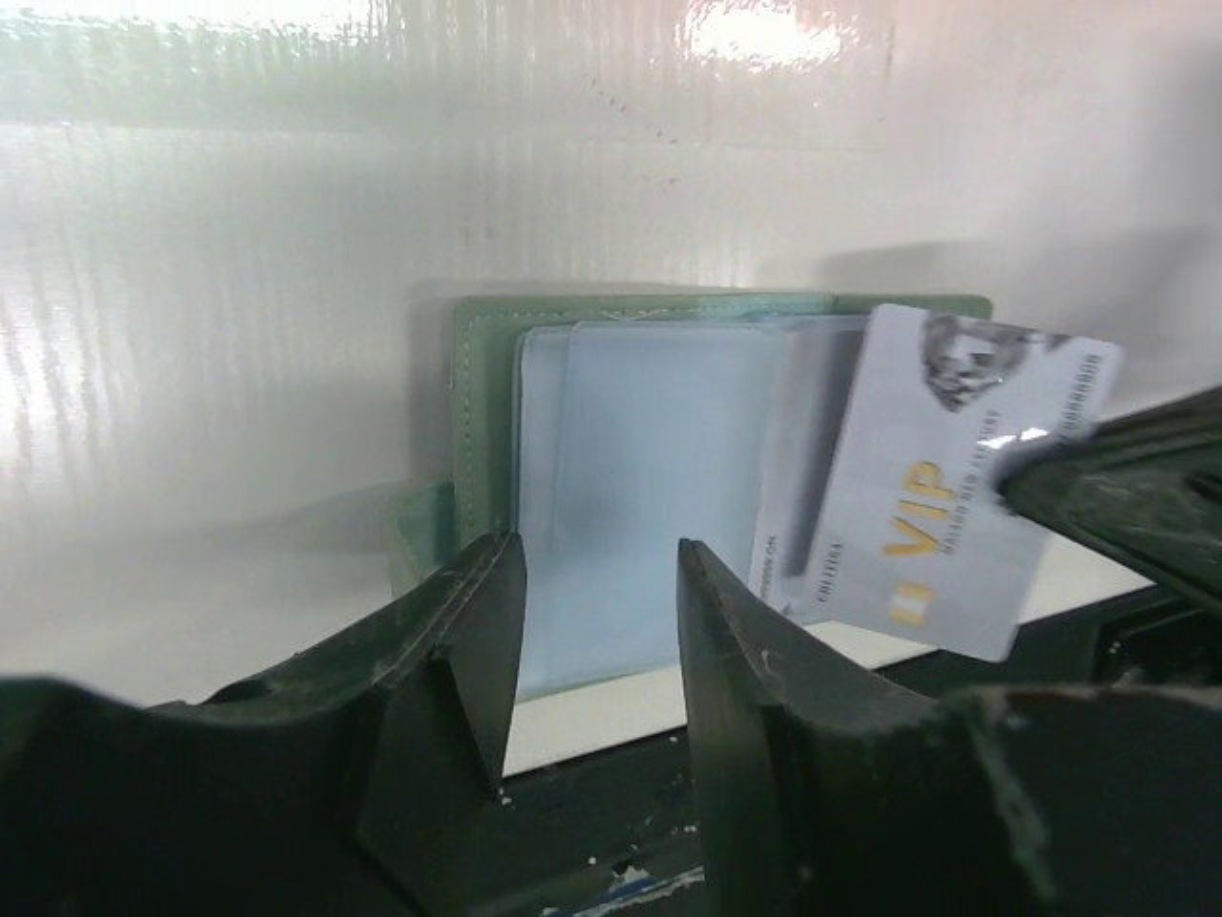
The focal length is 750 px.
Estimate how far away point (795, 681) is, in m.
0.077
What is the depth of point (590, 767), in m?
0.227
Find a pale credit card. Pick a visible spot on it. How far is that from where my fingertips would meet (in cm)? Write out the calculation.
Where the fingertips would meet: pixel (596, 547), depth: about 15.0 cm
Pale credit card: pixel (923, 558), depth: about 19.2 cm
Ahead = object depth - fingertip depth = 19.2 - 15.0 = 4.2 cm
Right of the fingertips: about 8.3 cm
Down from the fingertips: about 0.8 cm
Straight-line distance = sqrt(ahead^2 + right^2 + down^2) = sqrt(4.2^2 + 8.3^2 + 0.8^2) = 9.3 cm
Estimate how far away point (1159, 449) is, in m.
0.159
